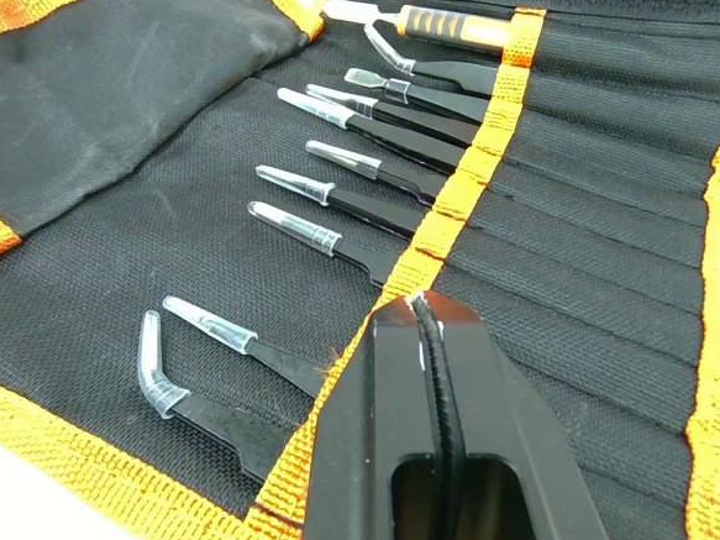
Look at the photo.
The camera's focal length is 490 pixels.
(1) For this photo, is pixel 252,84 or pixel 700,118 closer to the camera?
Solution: pixel 700,118
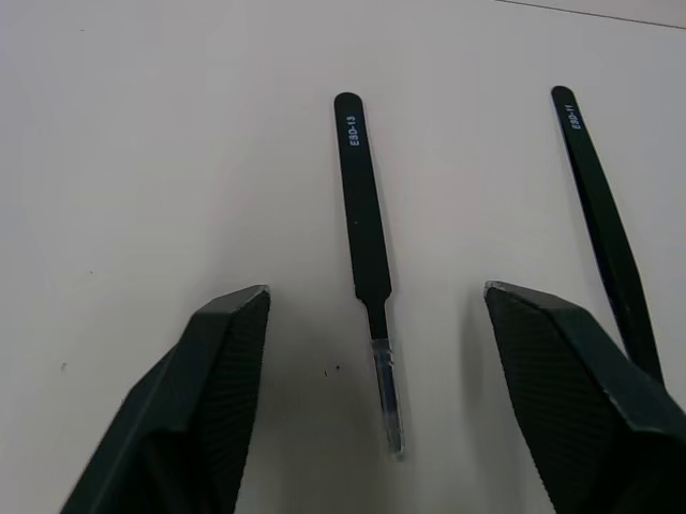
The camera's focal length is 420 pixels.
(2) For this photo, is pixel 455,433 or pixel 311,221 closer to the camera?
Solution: pixel 455,433
